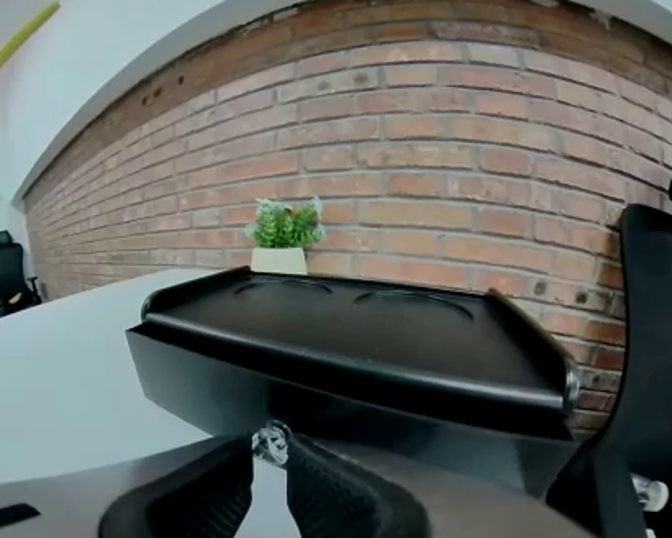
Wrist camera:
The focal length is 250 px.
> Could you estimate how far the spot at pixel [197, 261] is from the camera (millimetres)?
737 mm.
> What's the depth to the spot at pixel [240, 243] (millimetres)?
677 mm.
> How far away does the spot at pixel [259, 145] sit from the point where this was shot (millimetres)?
610 mm.
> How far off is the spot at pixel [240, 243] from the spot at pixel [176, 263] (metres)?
0.312 m.
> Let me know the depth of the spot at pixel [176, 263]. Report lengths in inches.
30.3 in.
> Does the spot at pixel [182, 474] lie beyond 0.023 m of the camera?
Yes.
